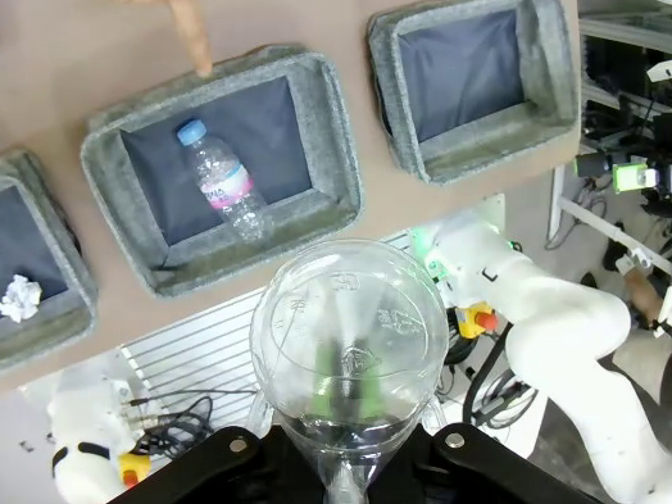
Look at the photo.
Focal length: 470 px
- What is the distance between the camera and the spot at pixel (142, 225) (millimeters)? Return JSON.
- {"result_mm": 536}
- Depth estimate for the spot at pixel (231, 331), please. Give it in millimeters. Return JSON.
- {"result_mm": 848}
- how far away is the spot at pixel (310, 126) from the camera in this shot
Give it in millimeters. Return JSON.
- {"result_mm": 564}
